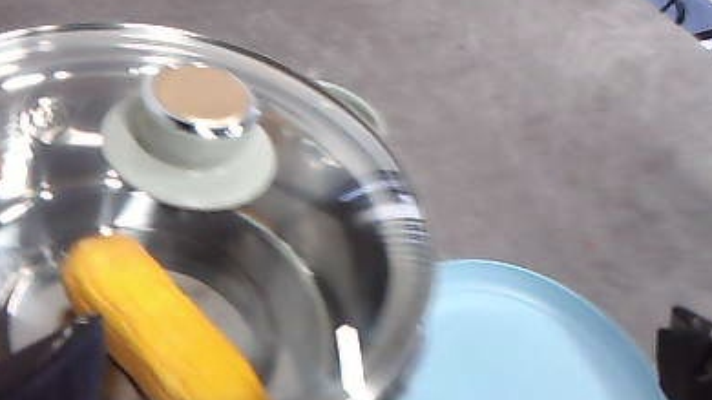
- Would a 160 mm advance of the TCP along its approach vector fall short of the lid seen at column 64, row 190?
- yes
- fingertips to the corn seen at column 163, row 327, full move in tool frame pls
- left by 88 mm, down by 101 mm and forward by 170 mm
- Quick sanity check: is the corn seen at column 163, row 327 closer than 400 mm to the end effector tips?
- yes
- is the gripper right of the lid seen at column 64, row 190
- yes
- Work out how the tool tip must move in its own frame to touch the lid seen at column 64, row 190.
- left by 161 mm, down by 83 mm and forward by 271 mm
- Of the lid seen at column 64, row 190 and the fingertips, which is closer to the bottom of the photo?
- the fingertips
